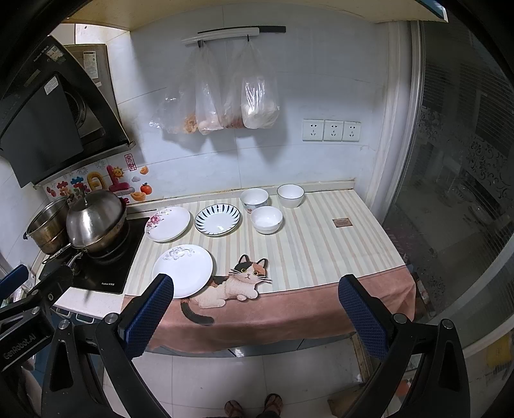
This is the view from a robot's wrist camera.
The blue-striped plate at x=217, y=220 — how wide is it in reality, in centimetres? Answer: roughly 18.4 centimetres
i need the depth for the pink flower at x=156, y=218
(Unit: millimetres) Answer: roughly 787 millimetres
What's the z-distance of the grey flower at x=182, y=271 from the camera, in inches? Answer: roughly 23.3 inches
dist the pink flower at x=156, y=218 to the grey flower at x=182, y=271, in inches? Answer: roughly 12.7 inches
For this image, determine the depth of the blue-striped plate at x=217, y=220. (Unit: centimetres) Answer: roughly 77.2 centimetres
